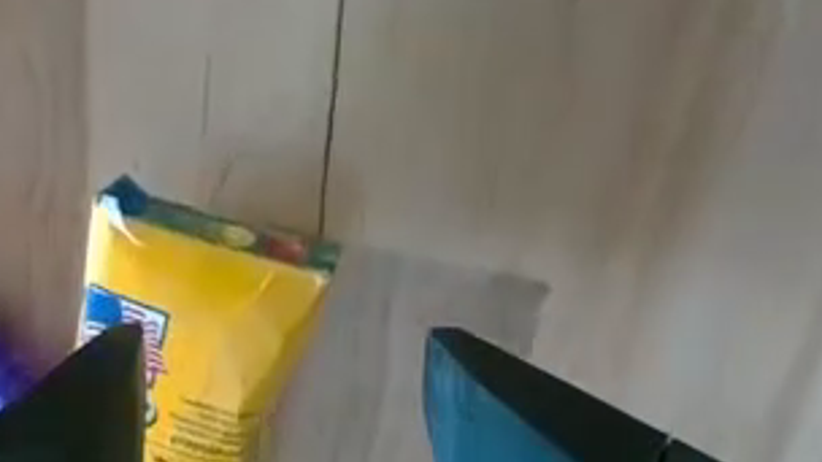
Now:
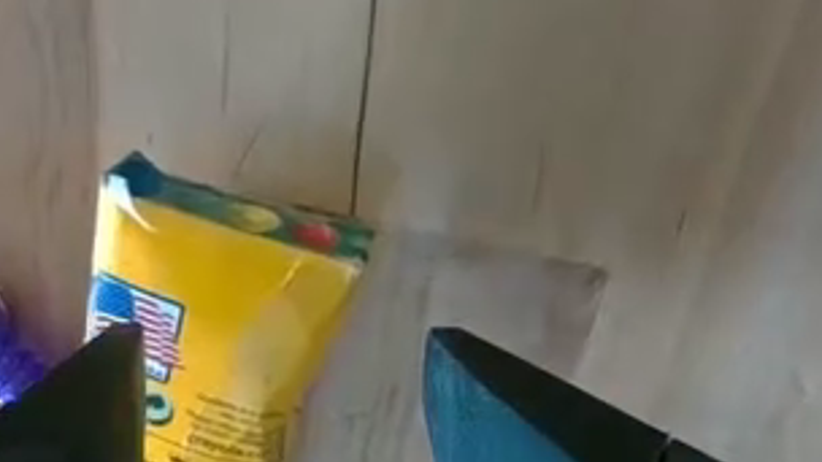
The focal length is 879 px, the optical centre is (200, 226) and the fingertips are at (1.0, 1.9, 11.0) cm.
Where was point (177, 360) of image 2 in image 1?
[161, 365]
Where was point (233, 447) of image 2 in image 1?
[213, 447]
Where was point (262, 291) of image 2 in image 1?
[239, 301]
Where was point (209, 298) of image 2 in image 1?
[191, 307]
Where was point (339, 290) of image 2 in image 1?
[308, 299]
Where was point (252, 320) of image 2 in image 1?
[231, 327]
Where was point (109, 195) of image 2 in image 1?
[102, 213]
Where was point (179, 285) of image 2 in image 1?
[165, 295]
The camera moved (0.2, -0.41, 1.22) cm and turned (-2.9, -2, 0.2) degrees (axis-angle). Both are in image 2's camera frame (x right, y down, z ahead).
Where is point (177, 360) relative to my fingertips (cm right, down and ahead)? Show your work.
Match in image 1: (161, 365)
Lens distortion: small
Without the rotation = (161, 365) rotated by (2.9, 2, -0.2) degrees = (192, 320)
Disparity in y = 320 - 360 = -40 px
Pixels from centre = 320 - 226 = 94 px
Depth = (focal length · move down - pixels from centre · move ahead) / disparity = (879 · (-0.41) - 94 · 1.22) / (-40) = (-360.39 - 114.68) / (-40) = -475.07 / (-40) = 11.9 cm
Right of the camera = (x - centre x) · depth / focal length = (177 - 200) · 11.9 / 879 = -0.3 cm
Down from the camera = (y - centre y) · depth / focal length = (360 - 226) · 11.9 / 879 = 1.8 cm
Offset = (right, down, depth) - fingertips = (-0.3, 1.8, 11.9) - (1.0, 1.9, 11.0) = (-1.3, -0.1, 0.9) cm
If I closed now, would that point be between the fingertips? maybe
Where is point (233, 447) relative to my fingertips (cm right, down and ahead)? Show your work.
Match in image 1: (213, 447)
Lens distortion: small
Without the rotation = (213, 447) rotated by (2.9, 2, -0.2) degrees = (244, 400)
Disparity in y = 400 - 447 = -47 px
Pixels from centre = 400 - 226 = 174 px
Depth = (focal length · move down - pixels from centre · move ahead) / disparity = (879 · (-0.41) - 174 · 1.22) / (-47) = (-360.39 - 212.28) / (-47) = -572.67 / (-47) = 12.2 cm
Right of the camera = (x - centre x) · depth / focal length = (233 - 200) · 12.2 / 879 = 0.5 cm
Down from the camera = (y - centre y) · depth / focal length = (447 - 226) · 12.2 / 879 = 3.1 cm
Offset = (right, down, depth) - fingertips = (0.5, 3.1, 12.2) - (1.0, 1.9, 11.0) = (-0.5, 1.2, 1.2) cm
If I closed now, would that point be between the fingertips? maybe
